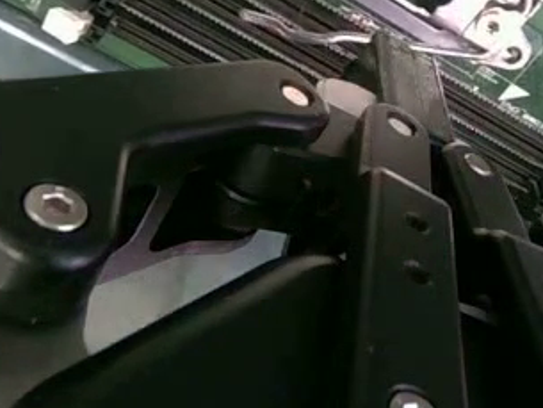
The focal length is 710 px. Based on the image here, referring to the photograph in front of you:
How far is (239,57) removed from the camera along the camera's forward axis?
19.5 cm

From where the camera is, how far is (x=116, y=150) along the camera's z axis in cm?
8.8

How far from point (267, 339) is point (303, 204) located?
0.041 m

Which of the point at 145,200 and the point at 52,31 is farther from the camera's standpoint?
the point at 52,31

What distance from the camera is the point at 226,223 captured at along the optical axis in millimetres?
115

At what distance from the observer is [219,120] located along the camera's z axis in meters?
0.102

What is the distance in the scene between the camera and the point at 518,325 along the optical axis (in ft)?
0.291

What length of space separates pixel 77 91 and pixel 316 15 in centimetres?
10.5

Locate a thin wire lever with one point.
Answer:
(348, 38)

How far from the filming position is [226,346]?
0.075 m

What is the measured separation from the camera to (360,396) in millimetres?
67

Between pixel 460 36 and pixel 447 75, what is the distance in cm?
1.4

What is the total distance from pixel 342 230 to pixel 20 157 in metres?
0.043

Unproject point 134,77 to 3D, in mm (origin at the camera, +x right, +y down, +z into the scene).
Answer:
(-19, -18, 101)

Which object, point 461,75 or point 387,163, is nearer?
point 387,163

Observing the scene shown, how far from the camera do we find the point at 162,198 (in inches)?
4.05

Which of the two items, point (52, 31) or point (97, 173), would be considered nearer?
point (97, 173)

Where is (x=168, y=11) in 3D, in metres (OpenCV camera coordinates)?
(-0.028, -0.051, 0.188)
